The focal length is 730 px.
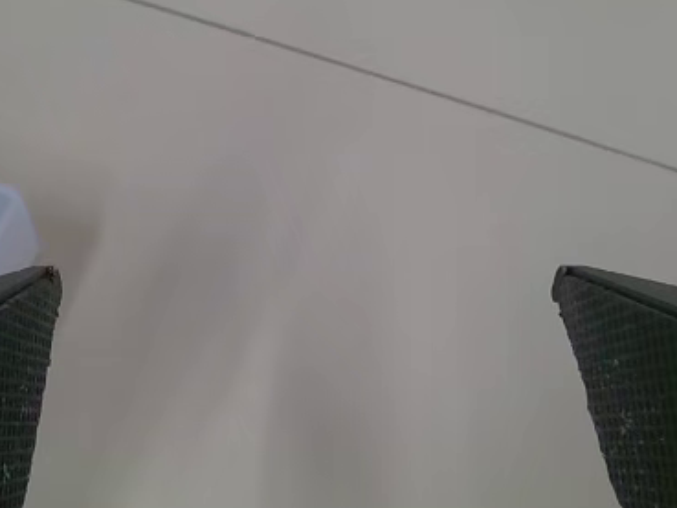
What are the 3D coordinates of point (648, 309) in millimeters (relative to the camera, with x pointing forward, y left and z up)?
(86, -35, -6)

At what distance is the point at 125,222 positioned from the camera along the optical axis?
0.22 metres

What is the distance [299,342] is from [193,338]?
31mm

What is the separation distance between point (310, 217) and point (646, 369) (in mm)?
158

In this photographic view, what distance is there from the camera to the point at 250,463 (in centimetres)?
19.3

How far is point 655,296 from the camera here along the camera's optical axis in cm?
8.9

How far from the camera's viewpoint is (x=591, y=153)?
0.900ft

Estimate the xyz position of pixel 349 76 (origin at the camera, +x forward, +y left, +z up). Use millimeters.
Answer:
(269, -4, 66)

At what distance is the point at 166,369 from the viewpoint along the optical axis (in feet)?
0.66

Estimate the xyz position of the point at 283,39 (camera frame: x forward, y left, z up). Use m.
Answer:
(0.271, 0.021, 0.081)

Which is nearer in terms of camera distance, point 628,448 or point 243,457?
point 628,448

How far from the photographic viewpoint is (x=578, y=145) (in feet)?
0.90

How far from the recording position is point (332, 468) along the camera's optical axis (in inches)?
7.74

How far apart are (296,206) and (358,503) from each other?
0.09 metres

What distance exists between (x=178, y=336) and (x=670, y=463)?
14.9cm

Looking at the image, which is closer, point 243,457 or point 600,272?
point 600,272

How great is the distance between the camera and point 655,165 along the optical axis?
0.910ft

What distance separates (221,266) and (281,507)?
0.236 ft

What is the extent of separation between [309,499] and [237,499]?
1.9 cm

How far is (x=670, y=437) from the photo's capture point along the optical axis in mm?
80

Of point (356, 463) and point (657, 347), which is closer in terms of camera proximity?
point (657, 347)
